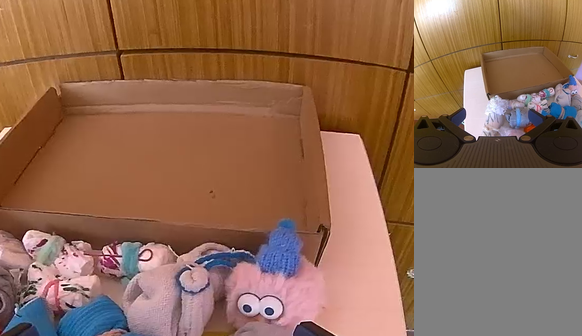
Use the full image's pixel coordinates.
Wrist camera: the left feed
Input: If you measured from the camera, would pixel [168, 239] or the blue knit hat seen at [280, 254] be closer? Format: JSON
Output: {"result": "blue knit hat seen at [280, 254]"}
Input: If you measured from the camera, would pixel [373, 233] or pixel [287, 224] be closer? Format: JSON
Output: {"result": "pixel [287, 224]"}
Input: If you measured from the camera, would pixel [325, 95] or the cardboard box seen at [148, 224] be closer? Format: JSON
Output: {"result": "cardboard box seen at [148, 224]"}
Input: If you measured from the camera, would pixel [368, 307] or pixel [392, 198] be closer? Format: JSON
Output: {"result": "pixel [368, 307]"}
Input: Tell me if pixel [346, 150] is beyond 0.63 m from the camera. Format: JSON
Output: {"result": false}
